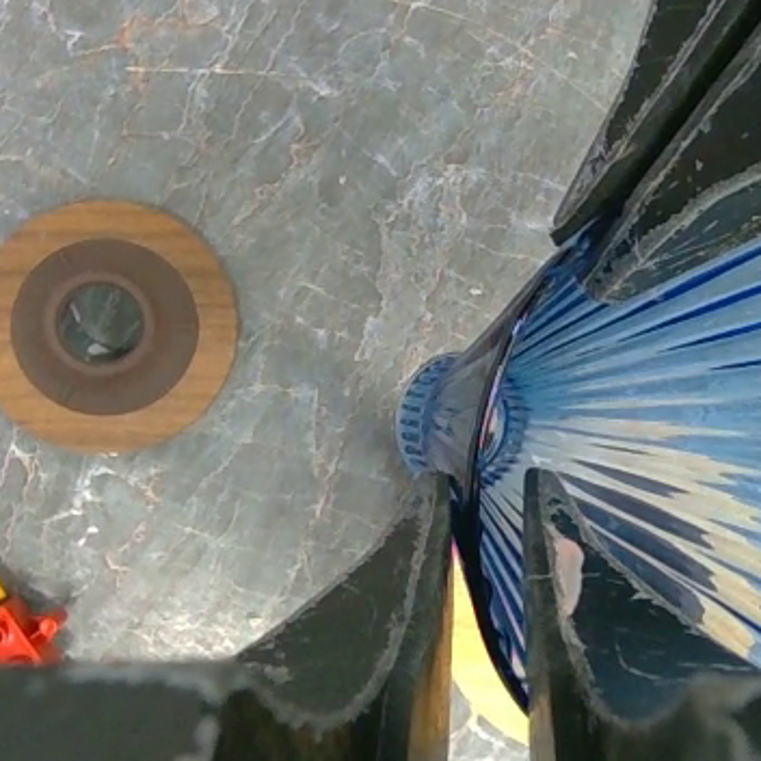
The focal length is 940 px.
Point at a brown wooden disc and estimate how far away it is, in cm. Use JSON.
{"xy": [107, 401], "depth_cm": 36.3}
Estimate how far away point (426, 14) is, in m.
0.41
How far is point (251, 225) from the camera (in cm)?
39.3
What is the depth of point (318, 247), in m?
0.40
